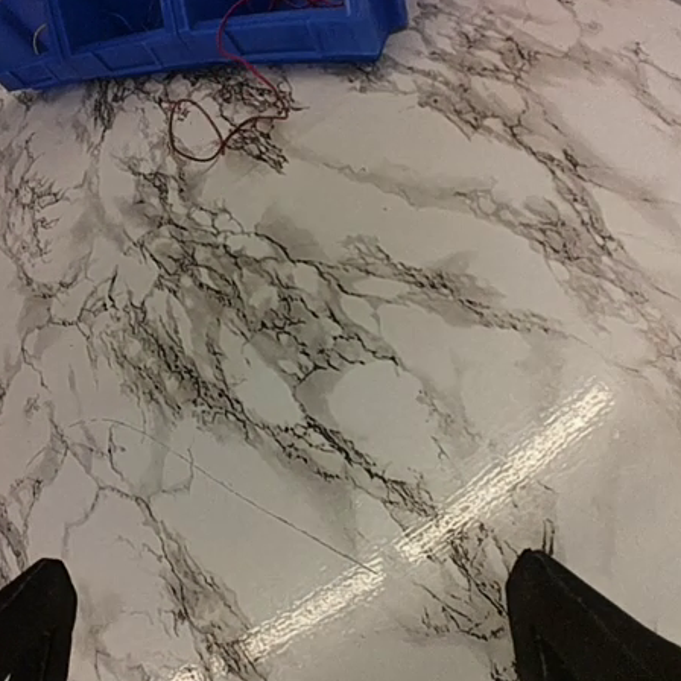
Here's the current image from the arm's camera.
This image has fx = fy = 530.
the bin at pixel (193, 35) left/right of gripper: Left
approach-axis distance from the fingertips to the bin: 34.5 cm
Wrist-cam up/down from the gripper axis toward the bin: Up
